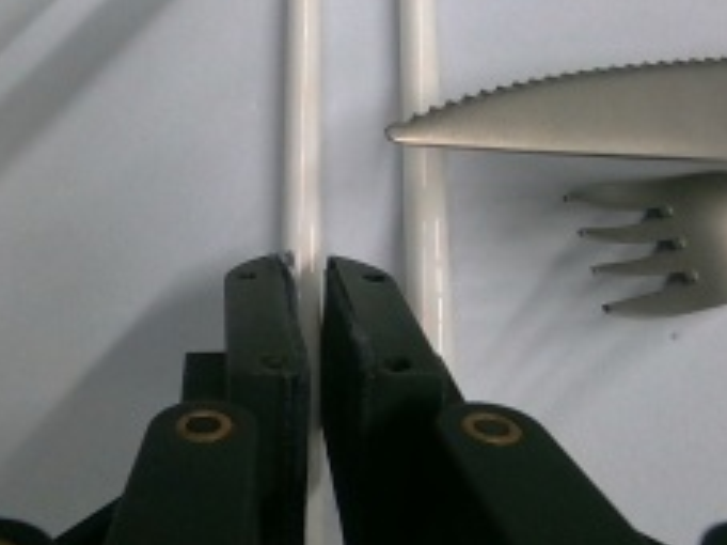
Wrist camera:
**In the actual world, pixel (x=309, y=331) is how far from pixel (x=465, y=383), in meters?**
Close to 0.034 m.

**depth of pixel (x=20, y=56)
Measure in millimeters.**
113 mm.

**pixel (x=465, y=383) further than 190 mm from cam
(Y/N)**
N.

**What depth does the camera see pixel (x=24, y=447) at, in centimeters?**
The camera is 10.1 cm from pixel (x=24, y=447).

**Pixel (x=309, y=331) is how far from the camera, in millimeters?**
Pixel (x=309, y=331) sits about 100 mm away.

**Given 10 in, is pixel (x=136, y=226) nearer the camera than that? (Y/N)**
Y.

